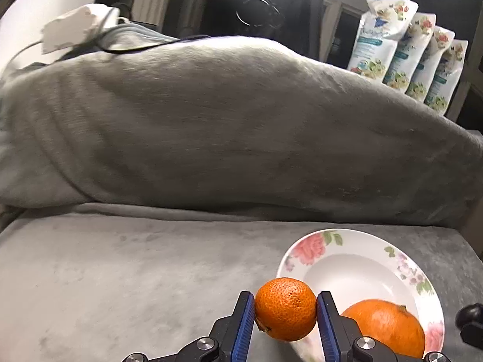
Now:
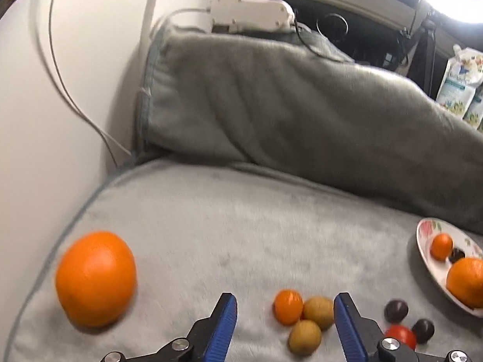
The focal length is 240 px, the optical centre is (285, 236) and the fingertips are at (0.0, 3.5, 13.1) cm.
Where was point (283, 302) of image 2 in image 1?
out of view
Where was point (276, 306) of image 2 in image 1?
out of view
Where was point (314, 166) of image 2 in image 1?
[153, 189]
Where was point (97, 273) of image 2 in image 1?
out of view
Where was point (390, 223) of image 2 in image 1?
[259, 247]
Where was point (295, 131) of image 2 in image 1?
[112, 155]
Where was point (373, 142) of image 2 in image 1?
[208, 140]
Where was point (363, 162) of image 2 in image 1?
[205, 171]
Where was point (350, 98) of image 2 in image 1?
[158, 91]
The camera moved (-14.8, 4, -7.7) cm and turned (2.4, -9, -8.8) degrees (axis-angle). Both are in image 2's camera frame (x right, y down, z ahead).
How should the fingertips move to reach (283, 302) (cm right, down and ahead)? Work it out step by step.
Same point in image 1: out of view, so can't triangulate
Depth by eye ≈ 18.4 cm
Right of the camera = (x − centre x) × depth ÷ focal length = (283 − 285) × 18.4 ÷ 240 = -0.2 cm
Down from the camera = (y − centre y) × depth ÷ focal length = (302 − 236) × 18.4 ÷ 240 = 5.1 cm
Offset = (right, down, depth) − fingertips = (-0.2, 5.1, 18.4) − (0.0, 3.5, 13.1) = (-0.2, 1.6, 5.3) cm
If I closed now, would that point be between the fingertips? no
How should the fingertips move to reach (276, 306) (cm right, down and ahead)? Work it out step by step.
Same point in image 1: out of view, so can't triangulate
Depth by eye ≈ 18.5 cm
Right of the camera ≈ -0.7 cm
Down from the camera ≈ 5.6 cm
Offset = (right, down, depth) − fingertips = (-0.7, 5.6, 18.5) − (0.0, 3.5, 13.1) = (-0.7, 2.1, 5.4) cm
If I closed now, would that point be between the fingertips? no
